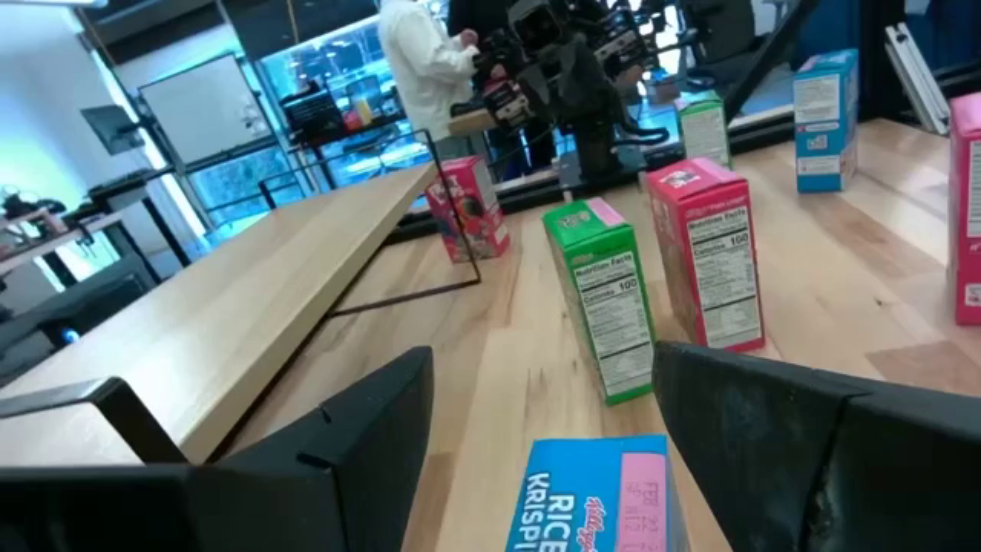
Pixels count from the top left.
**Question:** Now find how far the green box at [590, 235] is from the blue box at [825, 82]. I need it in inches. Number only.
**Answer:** 13.7

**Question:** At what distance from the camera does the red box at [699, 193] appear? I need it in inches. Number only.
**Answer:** 11.8

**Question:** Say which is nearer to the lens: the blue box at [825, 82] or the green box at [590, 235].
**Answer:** green box

